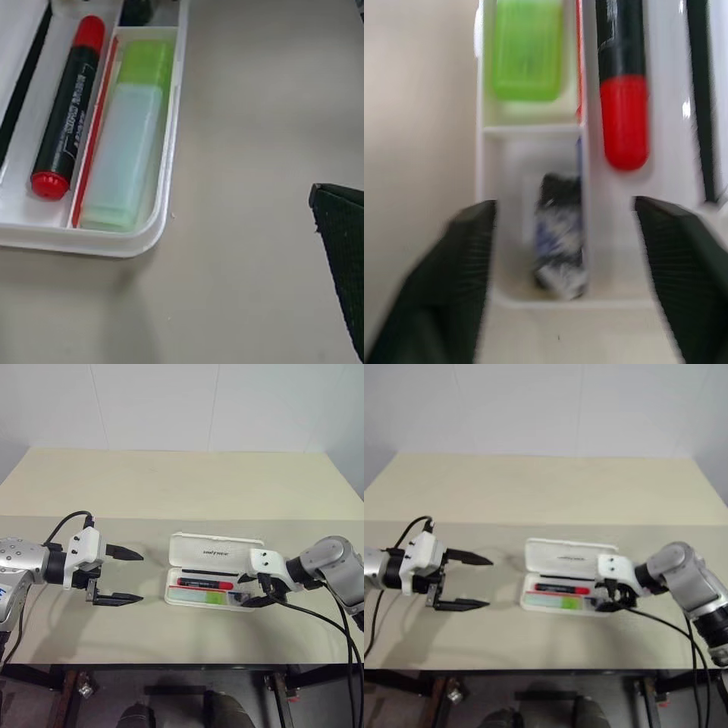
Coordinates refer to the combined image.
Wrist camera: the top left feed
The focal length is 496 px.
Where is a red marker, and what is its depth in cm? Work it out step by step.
Pixel: (67, 113)
Endpoints: (54, 104), (86, 111)
Size in pixels = √((86 - 54)² + (111 - 104)²) = 33 px
Physical size ≈ 1.6 cm
Depth = focal length · physical size / size in pixels = 496 · 1.6 / 33 = 24.0 cm
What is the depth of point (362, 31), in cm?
27.7
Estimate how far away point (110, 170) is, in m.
0.217
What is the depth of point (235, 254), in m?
0.204
